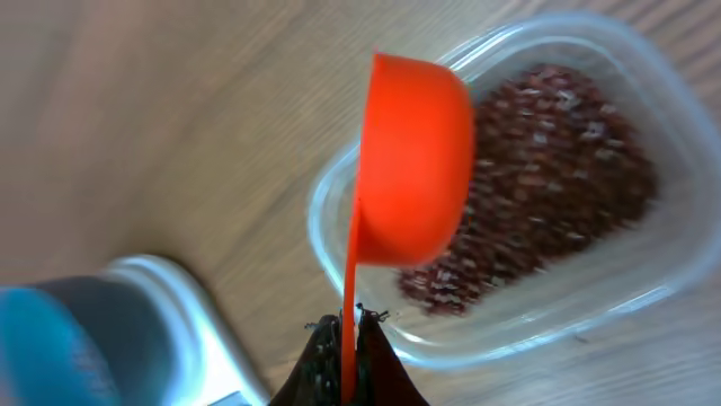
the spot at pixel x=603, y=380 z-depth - 21 centimetres
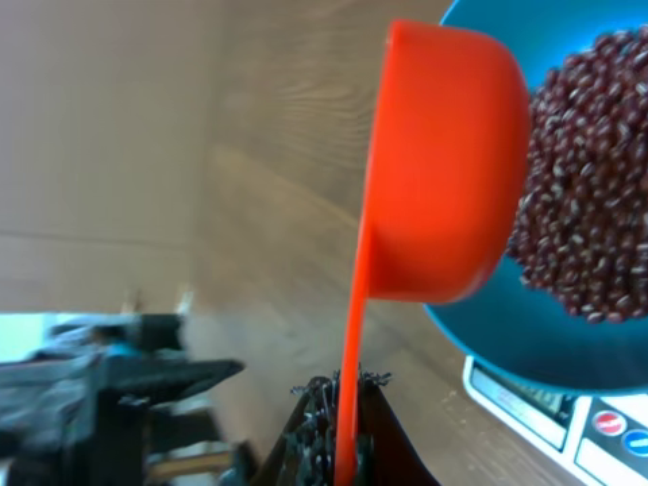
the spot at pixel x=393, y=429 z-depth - 7 centimetres
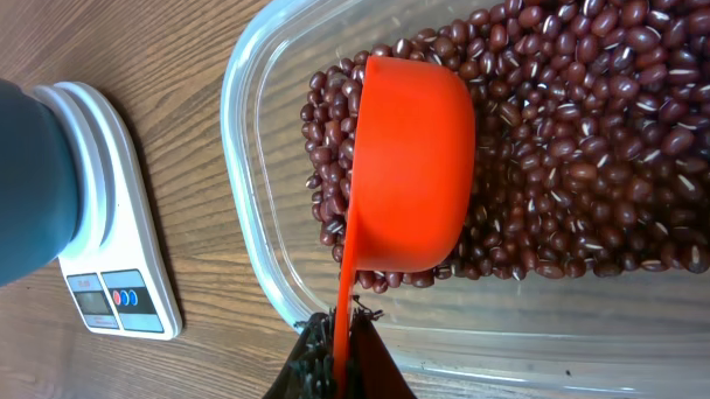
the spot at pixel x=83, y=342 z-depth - 42 centimetres
